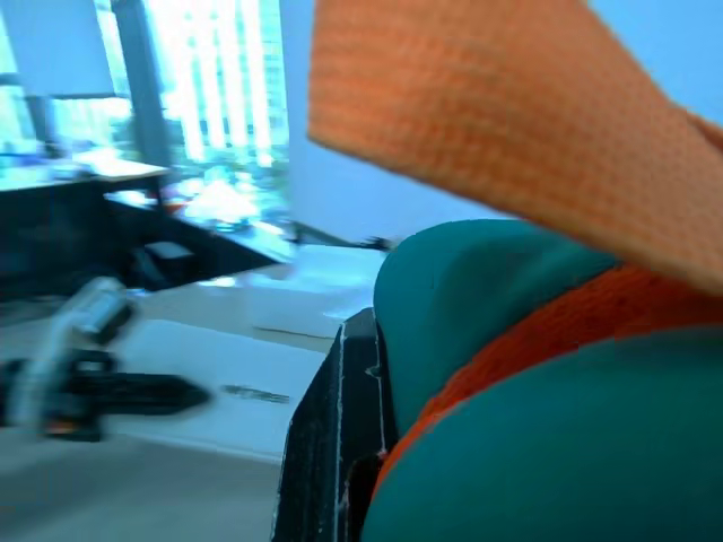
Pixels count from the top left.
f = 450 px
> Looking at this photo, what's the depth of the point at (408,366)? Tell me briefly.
6.8 centimetres from the camera.
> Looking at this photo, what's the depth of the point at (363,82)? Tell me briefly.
5.0 centimetres from the camera.
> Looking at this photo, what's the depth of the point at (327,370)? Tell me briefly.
7.5 centimetres from the camera.
